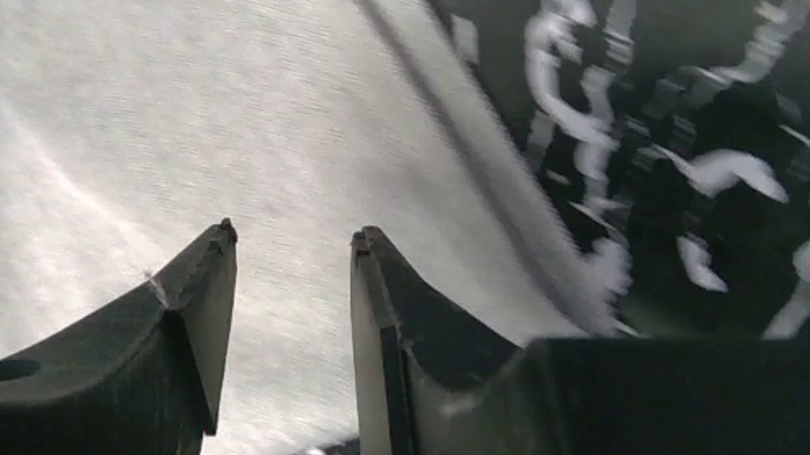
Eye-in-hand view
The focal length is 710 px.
From the end effector fingertips to the grey cloth at x=215, y=76 it is 8.4 cm.
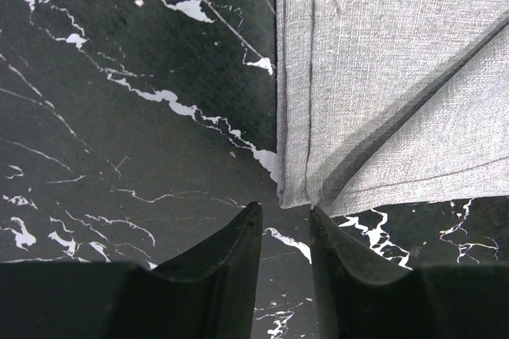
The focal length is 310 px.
From the end effector fingertips to the grey cloth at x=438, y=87 it is 9.7 cm.
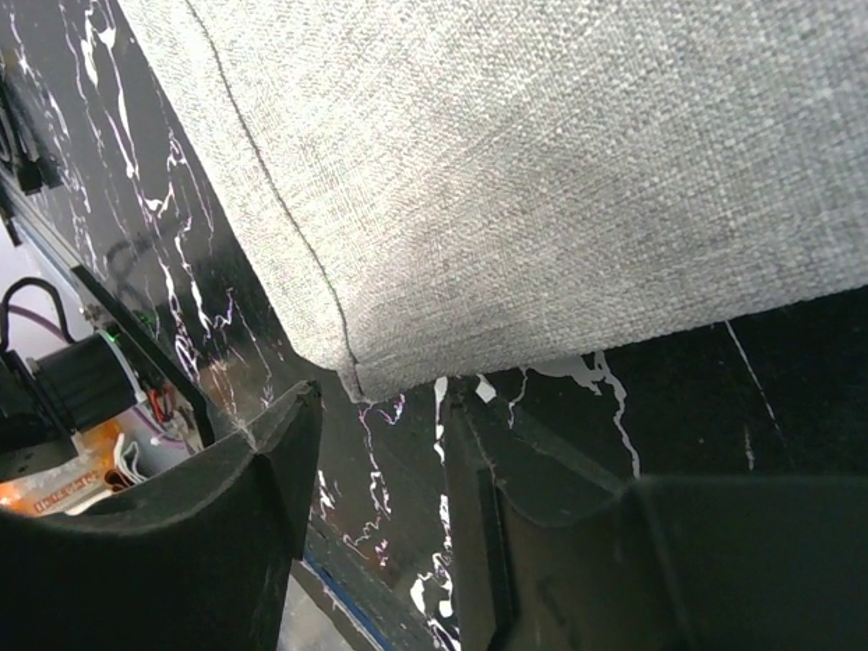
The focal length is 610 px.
From the end effector fingertips to the grey cloth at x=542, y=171 it is 6.9 cm.
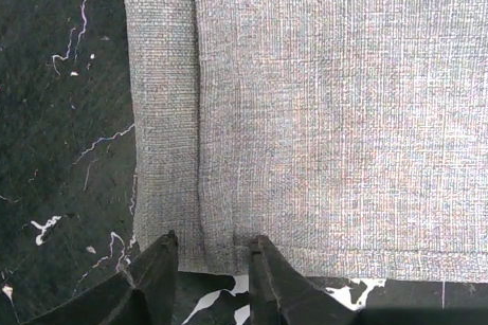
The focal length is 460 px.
From the end effector fingertips to the soft light-grey woven cloth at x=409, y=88 it is 8.0 cm.
